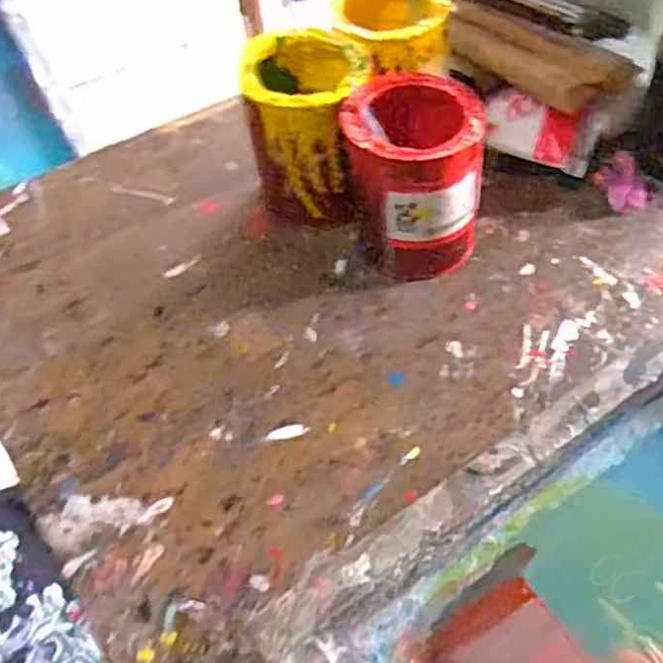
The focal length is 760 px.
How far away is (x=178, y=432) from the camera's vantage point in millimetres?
607

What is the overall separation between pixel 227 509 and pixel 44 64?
112.9cm

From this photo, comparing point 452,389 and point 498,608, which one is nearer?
point 498,608

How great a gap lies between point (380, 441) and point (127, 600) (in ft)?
0.664

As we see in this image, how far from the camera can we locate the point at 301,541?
0.539 meters

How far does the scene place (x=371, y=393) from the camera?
2.003 ft

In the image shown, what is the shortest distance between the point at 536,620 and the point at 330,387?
24.3 cm

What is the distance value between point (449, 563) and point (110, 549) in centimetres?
23.5

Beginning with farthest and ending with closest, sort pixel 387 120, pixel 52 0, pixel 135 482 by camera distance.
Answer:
pixel 52 0
pixel 387 120
pixel 135 482

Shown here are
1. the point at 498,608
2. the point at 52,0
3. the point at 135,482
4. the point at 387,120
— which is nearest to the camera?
the point at 498,608

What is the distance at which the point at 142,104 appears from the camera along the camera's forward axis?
5.393 ft

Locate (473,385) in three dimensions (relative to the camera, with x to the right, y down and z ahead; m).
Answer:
(0.117, 0.044, 0.601)

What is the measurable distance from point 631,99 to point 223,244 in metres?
0.409

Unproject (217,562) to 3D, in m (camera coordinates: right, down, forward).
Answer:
(-0.074, 0.160, 0.537)

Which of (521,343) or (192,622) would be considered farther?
(521,343)

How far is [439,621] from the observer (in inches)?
19.24

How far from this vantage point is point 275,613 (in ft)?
1.527

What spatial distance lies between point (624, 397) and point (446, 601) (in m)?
0.197

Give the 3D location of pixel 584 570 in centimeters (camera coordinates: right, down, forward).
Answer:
(17.6, 16.7, 49.6)

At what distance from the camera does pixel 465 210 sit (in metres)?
0.630

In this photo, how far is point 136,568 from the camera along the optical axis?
54.3 cm

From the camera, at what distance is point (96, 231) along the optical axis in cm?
75.5

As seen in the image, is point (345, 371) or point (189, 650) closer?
point (189, 650)
